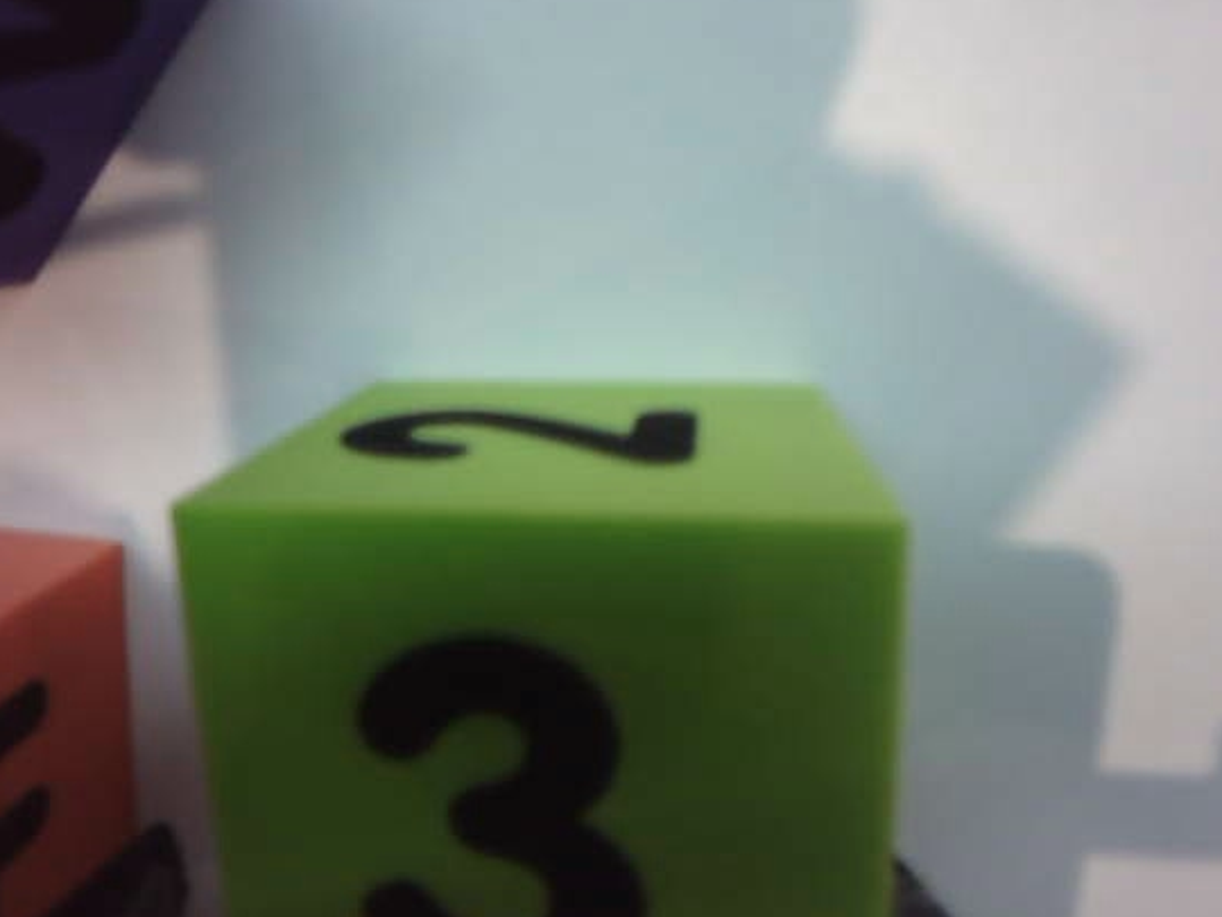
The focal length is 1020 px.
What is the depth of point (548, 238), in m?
0.11
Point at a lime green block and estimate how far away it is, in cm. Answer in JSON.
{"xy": [544, 648], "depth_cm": 6.9}
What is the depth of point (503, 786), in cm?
7.1
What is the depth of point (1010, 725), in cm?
12.3
